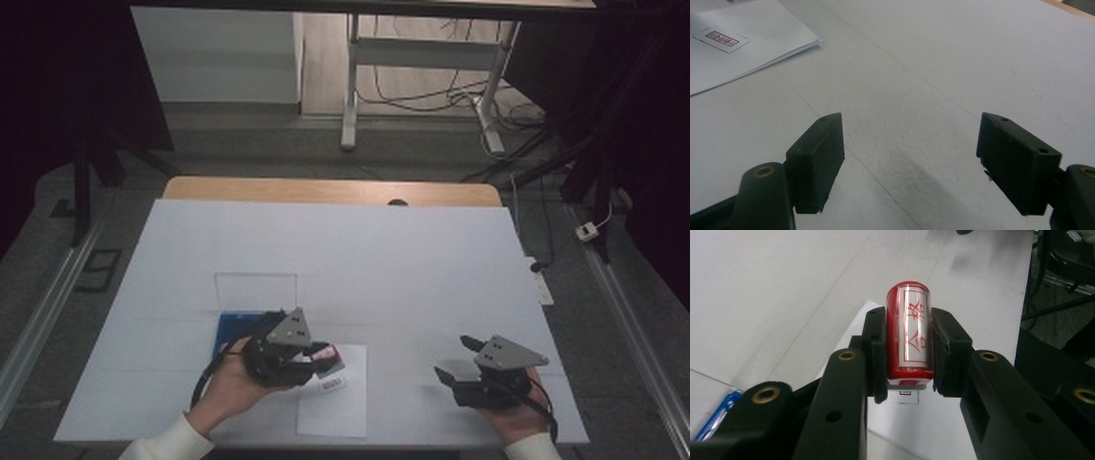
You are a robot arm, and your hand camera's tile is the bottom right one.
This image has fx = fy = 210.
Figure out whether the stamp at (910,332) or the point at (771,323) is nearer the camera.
the stamp at (910,332)
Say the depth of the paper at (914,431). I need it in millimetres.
162 mm
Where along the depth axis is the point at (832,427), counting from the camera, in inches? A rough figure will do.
2 in
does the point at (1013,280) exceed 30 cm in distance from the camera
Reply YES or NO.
NO
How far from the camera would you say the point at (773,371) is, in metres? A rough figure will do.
0.18 m
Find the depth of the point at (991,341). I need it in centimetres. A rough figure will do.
20 cm
